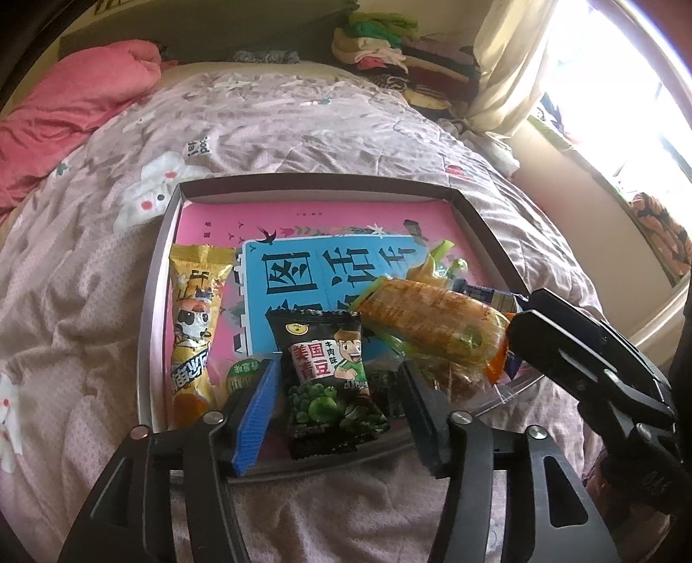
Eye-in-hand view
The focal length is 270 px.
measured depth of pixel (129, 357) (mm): 127
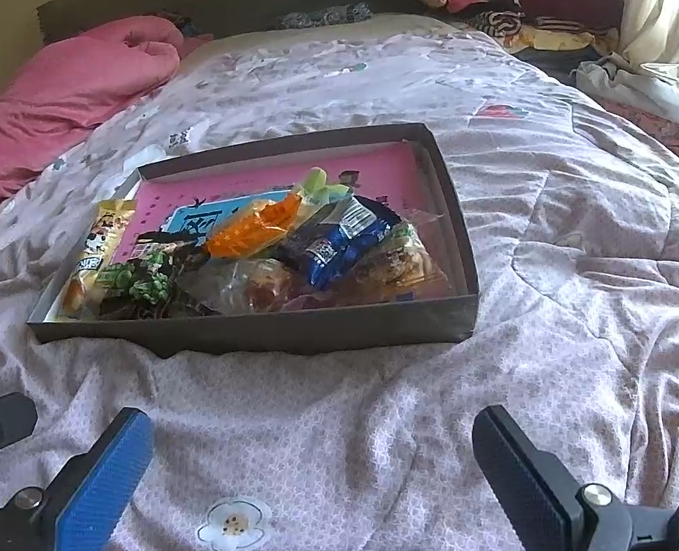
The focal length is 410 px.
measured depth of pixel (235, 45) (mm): 1432
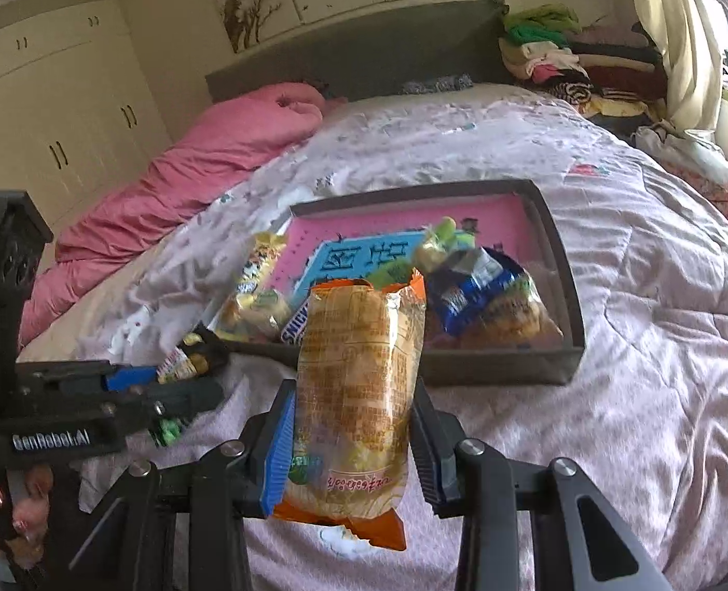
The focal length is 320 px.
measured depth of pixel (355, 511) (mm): 85
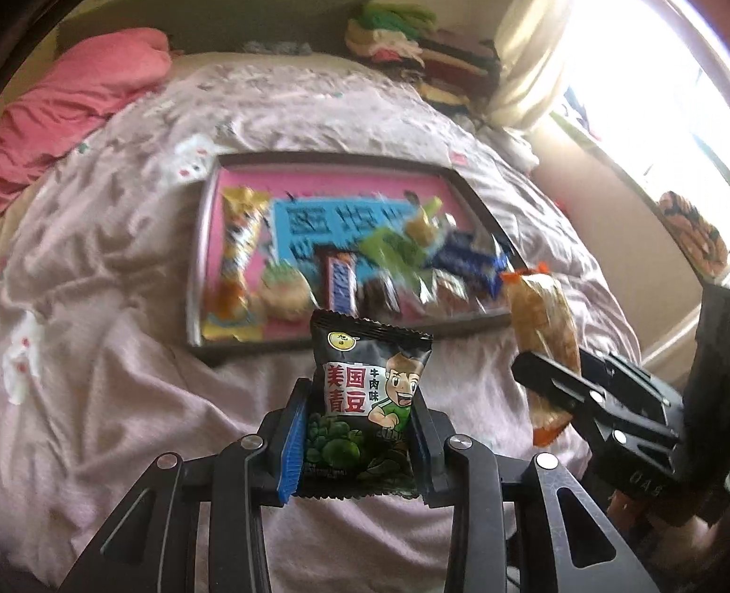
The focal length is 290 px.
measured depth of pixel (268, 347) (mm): 162
